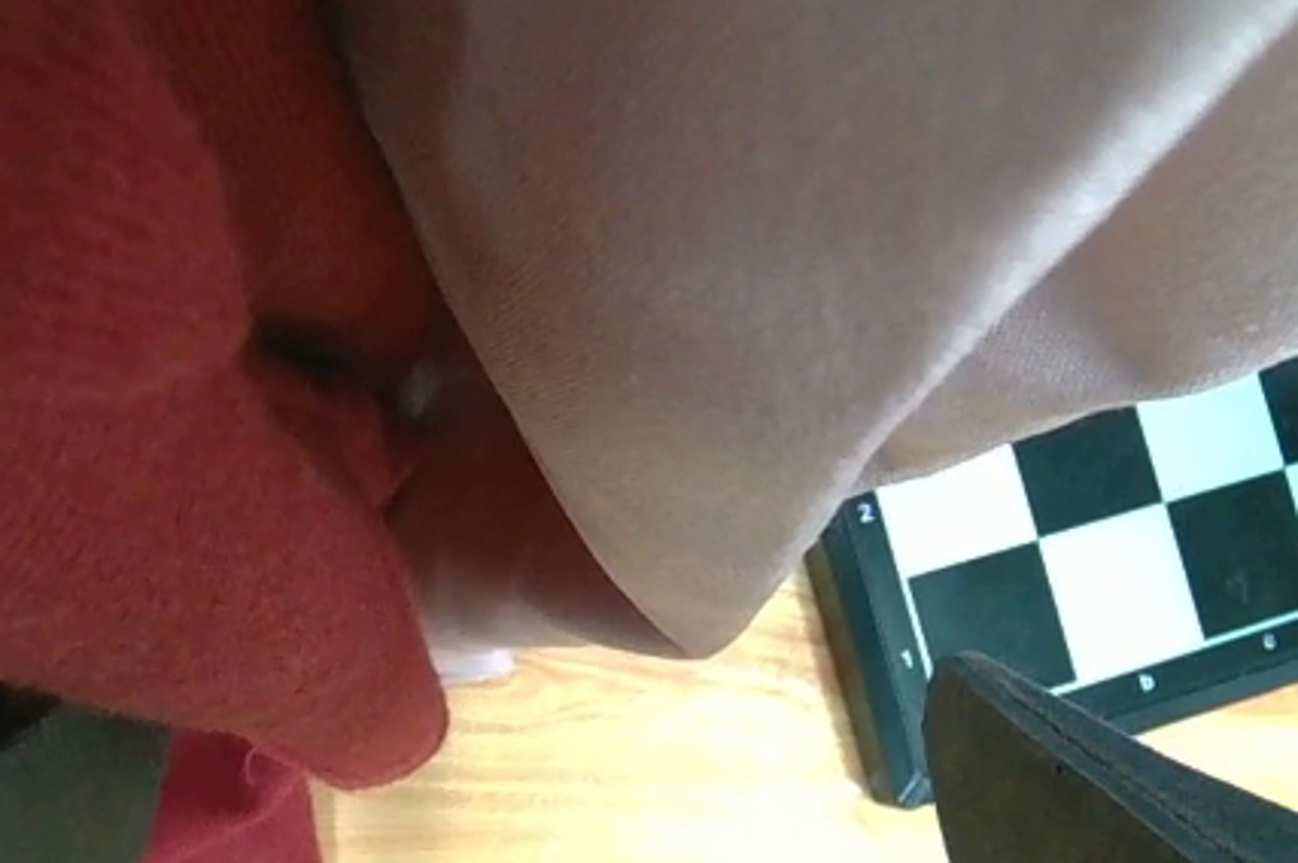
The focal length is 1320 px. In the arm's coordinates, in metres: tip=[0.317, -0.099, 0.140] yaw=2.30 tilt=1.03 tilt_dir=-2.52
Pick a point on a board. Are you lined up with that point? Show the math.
Board: pixel (1272, 524)
Going straight down, the gripper lands at: (446, 682)
Offset right in the image: about 0.183 m
Offset up in the image: about 0.038 m
Image right, in the arm's axes = (cos(yaw), sin(yaw)) = (cos(2.30), sin(2.30)) = (-0.666, 0.746)
Image up, in the arm's axes = (-sin(yaw), cos(yaw)) = (-0.746, -0.666)
Move = offset right * image right + offset up * image up = 0.183 * (-0.666, 0.746) + 0.038 * (-0.746, -0.666) = (-0.150, 0.111) m
Goal = tip + move = (0.317, -0.099) + (-0.150, 0.111) = (0.167, 0.012) m
Distance to move = sqrt((-0.150)^2 + 0.111^2) = 0.187 m
Lined up (within 0.02 m)? 0.187 >= 0.02, so no
